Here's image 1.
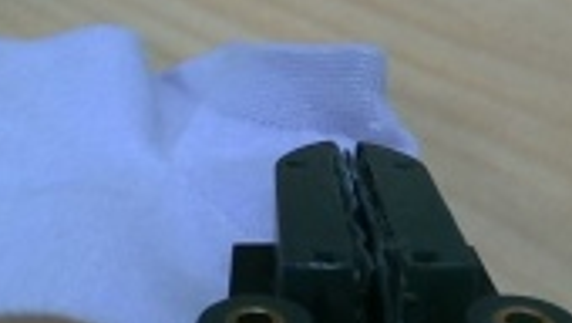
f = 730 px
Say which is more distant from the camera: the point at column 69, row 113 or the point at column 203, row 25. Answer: the point at column 203, row 25
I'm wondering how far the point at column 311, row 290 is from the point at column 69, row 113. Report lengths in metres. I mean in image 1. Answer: 0.085 m
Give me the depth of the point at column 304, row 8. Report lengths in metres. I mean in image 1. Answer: 0.189 m
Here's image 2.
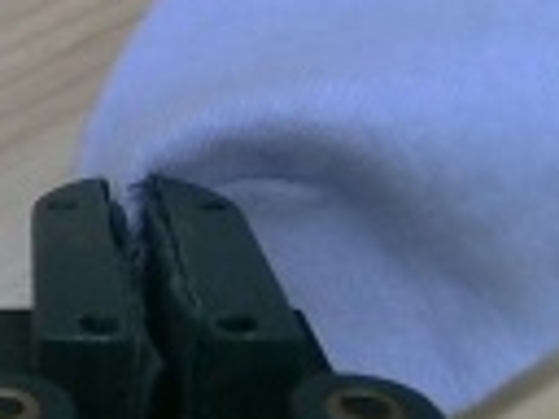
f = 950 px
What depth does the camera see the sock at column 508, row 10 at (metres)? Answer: 0.154 m
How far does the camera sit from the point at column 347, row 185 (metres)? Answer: 0.132 m
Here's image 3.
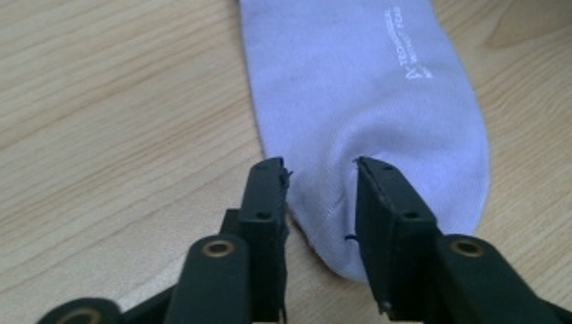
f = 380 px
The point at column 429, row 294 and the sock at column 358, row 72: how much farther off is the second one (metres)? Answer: 0.066 m
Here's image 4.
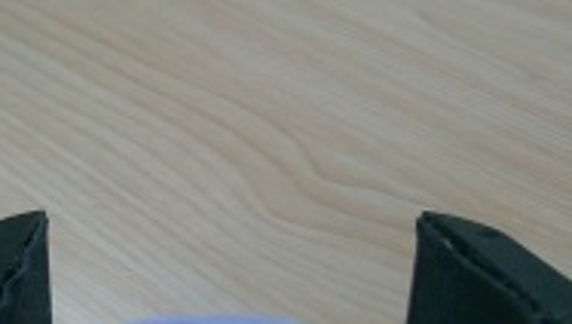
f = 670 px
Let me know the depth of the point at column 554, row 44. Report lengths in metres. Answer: 0.303 m
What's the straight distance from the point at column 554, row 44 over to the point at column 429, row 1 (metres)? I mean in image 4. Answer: 0.056 m
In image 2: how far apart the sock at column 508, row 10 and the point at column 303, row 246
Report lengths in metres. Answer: 0.050 m
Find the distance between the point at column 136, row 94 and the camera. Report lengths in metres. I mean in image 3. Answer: 0.140 m
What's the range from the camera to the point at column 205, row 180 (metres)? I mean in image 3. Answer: 0.127 m
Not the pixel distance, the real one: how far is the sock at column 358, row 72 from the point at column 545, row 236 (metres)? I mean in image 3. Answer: 0.085 m
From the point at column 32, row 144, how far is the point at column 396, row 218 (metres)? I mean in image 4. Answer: 0.137 m
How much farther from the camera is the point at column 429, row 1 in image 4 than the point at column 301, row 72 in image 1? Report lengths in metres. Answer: 0.173 m
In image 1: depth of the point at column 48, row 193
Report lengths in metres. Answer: 0.127 m
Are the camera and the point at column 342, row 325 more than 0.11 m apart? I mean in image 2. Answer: yes
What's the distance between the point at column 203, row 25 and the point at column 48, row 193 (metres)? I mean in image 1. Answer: 0.079 m
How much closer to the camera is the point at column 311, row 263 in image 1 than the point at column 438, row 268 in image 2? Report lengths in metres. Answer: 0.057 m
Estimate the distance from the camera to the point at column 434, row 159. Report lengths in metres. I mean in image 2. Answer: 0.136 m
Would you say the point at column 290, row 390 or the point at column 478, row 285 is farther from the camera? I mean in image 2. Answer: the point at column 478, row 285
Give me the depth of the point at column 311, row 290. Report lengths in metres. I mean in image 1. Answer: 0.079 m
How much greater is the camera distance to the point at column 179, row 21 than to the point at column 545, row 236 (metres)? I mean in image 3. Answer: 0.030 m
